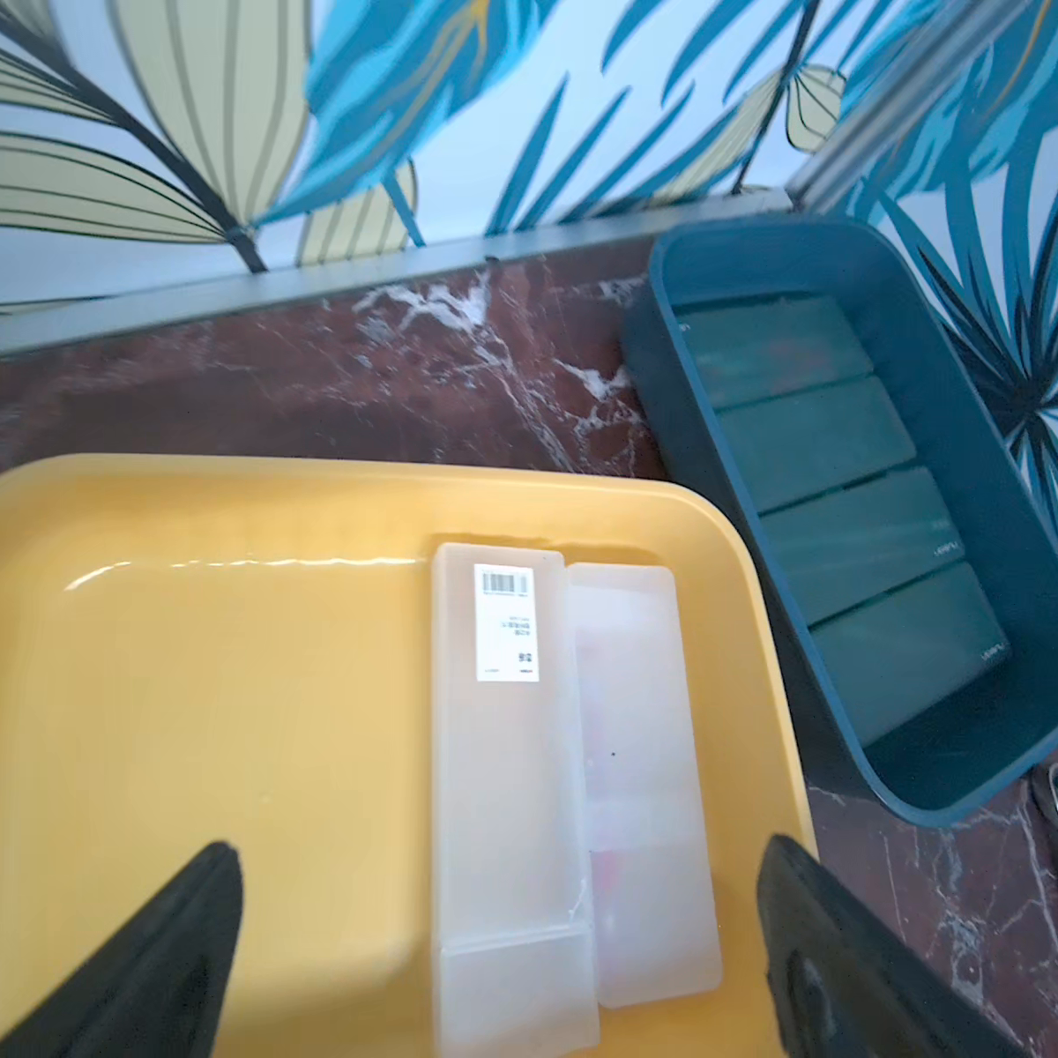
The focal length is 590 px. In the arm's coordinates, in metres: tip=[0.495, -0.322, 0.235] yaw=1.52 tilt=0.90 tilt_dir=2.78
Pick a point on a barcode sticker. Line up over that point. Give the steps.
Barcode sticker: pixel (507, 625)
Spot straight below the gripper: (342, 807)
Error right in the image ~ 0.070 m
Error up in the image ~ 0.078 m
Image right, in the arm's axes = (cos(yaw), sin(yaw)) = (cos(1.52), sin(1.52)) = (0.051, 0.999)
Image up, in the arm's axes = (-sin(yaw), cos(yaw)) = (-0.999, 0.051)
Move = error right * image right + error up * image up = 0.070 * (0.051, 0.999) + 0.078 * (-0.999, 0.051) = (-0.074, 0.074) m
Target = tip + move = (0.495, -0.322) + (-0.074, 0.074) = (0.421, -0.248) m
Distance to move = sqrt((-0.074)**2 + 0.074**2) = 0.105 m
Lined up already (within 0.02 m)? 0.105 >= 0.02, so no
